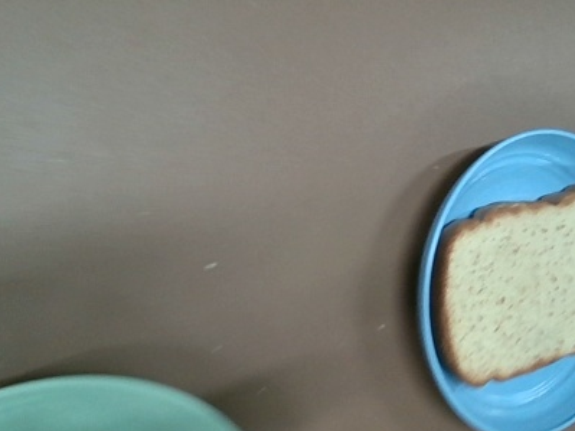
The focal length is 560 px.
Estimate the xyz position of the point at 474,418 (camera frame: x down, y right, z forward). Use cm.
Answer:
(12.3, 11.3, 32.2)

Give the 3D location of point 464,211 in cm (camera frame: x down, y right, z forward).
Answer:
(-0.3, 10.8, 33.4)

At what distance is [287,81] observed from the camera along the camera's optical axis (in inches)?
11.72

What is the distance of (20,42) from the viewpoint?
0.817 ft

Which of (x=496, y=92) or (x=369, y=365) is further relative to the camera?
(x=496, y=92)

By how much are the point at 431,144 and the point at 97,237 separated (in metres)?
0.20

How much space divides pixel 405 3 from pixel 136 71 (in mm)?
160

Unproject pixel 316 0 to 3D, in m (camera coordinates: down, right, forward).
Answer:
(-0.114, 0.016, 0.303)

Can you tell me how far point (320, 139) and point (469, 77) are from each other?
0.11 metres

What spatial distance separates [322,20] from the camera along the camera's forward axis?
1.000 ft

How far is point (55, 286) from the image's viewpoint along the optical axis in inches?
10.01

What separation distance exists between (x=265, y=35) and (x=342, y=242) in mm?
117

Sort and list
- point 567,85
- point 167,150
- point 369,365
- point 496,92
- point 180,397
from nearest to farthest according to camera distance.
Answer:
point 180,397 < point 167,150 < point 369,365 < point 496,92 < point 567,85

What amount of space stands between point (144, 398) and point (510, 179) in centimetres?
25.1

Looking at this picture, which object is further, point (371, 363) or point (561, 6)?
point (561, 6)

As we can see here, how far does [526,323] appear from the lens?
0.34 meters

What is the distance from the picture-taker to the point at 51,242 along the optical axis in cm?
25.4

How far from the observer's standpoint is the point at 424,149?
1.094 feet

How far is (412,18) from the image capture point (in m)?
0.33

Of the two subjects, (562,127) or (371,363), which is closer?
(371,363)

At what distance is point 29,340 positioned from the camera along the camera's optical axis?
250 millimetres

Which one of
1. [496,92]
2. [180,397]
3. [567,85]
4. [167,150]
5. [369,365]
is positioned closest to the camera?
[180,397]

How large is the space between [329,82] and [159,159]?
0.10m
